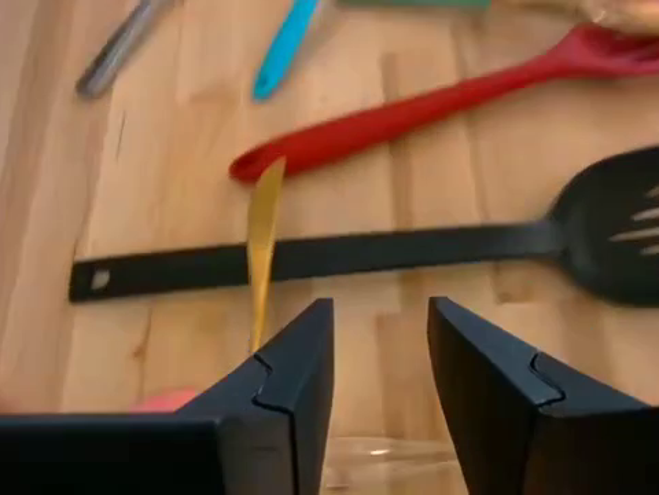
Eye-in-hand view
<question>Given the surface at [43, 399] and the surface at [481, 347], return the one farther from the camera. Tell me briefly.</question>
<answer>The surface at [43, 399] sits farther back.</answer>
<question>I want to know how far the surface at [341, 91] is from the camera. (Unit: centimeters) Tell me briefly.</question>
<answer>About 25.8cm.</answer>
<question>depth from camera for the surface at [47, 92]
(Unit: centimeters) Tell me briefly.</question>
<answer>Roughly 31.0cm.</answer>
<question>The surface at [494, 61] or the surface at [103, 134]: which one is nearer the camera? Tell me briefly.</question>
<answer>I'd say the surface at [494, 61].</answer>
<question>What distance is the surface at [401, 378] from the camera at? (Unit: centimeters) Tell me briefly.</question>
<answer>Around 20.0cm.</answer>
